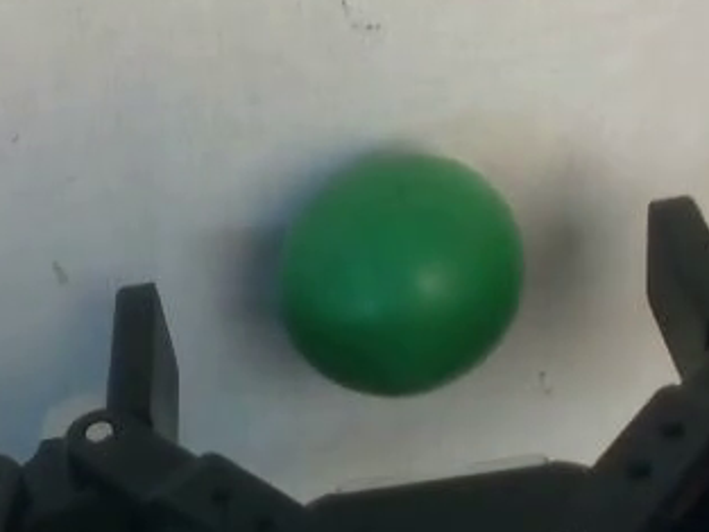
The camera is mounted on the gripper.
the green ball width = 43 mm
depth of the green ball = 228 mm
